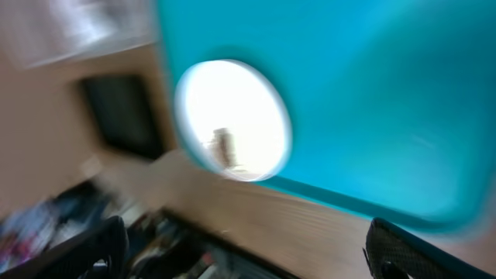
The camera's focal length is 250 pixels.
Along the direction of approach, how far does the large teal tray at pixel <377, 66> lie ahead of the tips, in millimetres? About 180 mm.
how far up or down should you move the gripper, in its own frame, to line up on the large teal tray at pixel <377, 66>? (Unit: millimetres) The gripper should go 34 mm up.
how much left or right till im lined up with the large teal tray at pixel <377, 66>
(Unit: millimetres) About 127 mm right.
